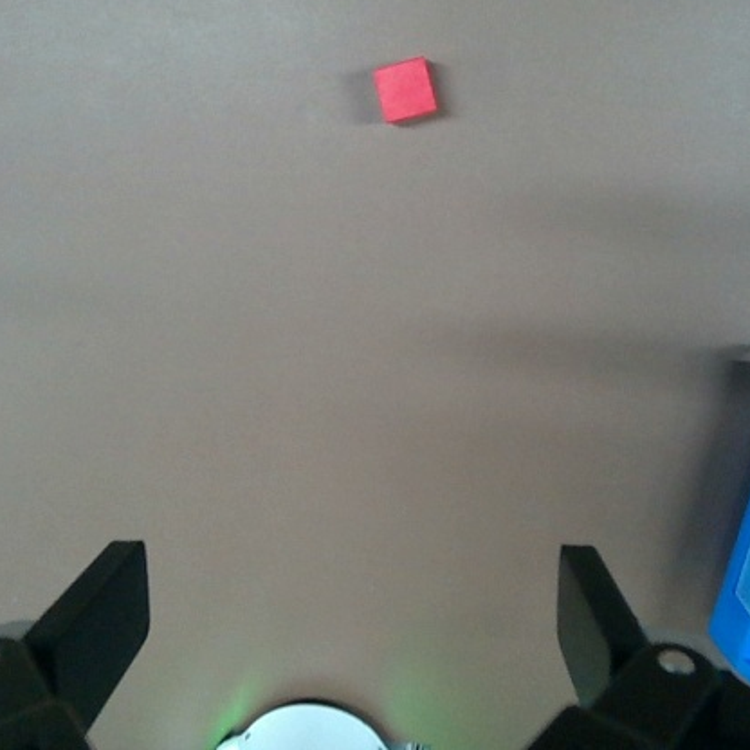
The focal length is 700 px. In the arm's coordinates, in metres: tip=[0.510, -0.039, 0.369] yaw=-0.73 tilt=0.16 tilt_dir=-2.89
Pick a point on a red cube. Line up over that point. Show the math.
Red cube: at (406, 96)
Where the gripper would land: (424, 314)
Offset right in the image ≈ -0.009 m
Offset up in the image ≈ 0.140 m
Image right, in the arm's axes = (cos(yaw), sin(yaw)) = (cos(-0.73), sin(-0.73)) = (0.745, -0.667)
Image up, in the arm's axes = (-sin(yaw), cos(yaw)) = (0.667, 0.745)
Move = offset right * image right + offset up * image up = -0.009 * (0.745, -0.667) + 0.140 * (0.667, 0.745) = (0.087, 0.110) m
New position = tip + move = (0.510, -0.039) + (0.087, 0.110) = (0.597, 0.071) m
Length of the move = sqrt(0.087^2 + 0.110^2) = 0.140 m
Lined up already (within 0.02 m)? 0.140 >= 0.02, so no
